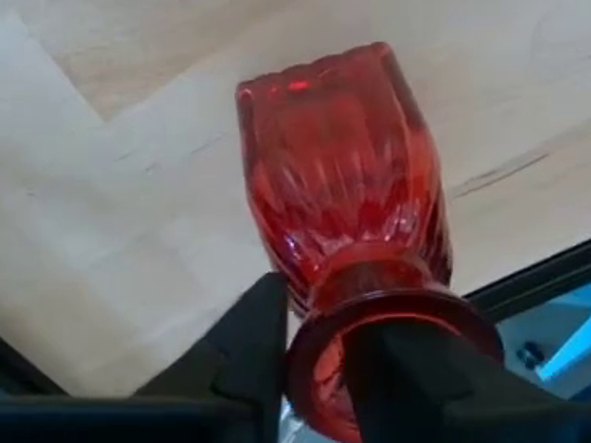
Operator: Is the distance from the camera to the point at (236, 294) smaller than the distance from the camera to the red vase at pixel (344, 219)? (Y/N)
Robot: N
Operator: Find the real distance, not the image one, between the point at (236, 294) and the red vase at pixel (344, 219). Use a full sentence.
Robot: The estimated distance from the red vase at pixel (344, 219) to the point at (236, 294) is 5 inches.
Operator: depth check: the point at (169, 350) beyond the point at (537, 366)? (Y/N)
Robot: N
Operator: What's the z-distance of the point at (126, 87) from the camera? Use a full sentence.
Robot: The point at (126, 87) appears at a camera distance of 7 inches.
